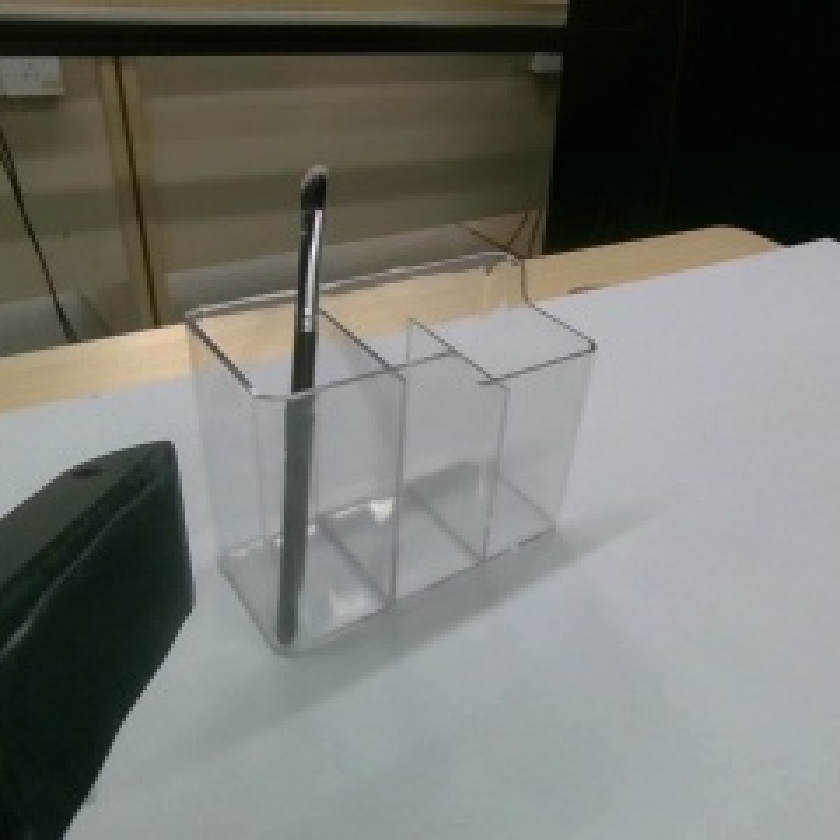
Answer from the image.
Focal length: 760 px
What's the actual width across the organiser at (442, 404)? Tell me briefly.
Answer:
The real-world width of the organiser at (442, 404) is close to 12.9 cm.
What's the depth of the organiser at (442, 404) in this frame? Tell me briefly.
Answer:
The depth of the organiser at (442, 404) is 23.1 cm.
